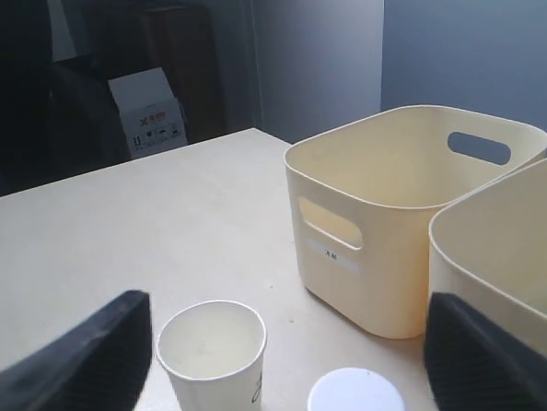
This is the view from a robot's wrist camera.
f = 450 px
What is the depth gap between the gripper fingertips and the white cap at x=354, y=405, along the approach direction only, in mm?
About 38 millimeters
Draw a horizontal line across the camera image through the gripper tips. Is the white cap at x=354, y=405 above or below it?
Below
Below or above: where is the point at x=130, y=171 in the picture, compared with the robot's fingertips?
Above
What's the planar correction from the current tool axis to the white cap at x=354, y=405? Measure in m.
Right 0.025 meters, then down 0.065 meters
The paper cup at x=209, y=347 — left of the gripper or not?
Yes
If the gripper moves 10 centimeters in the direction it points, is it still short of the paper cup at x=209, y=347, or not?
Yes
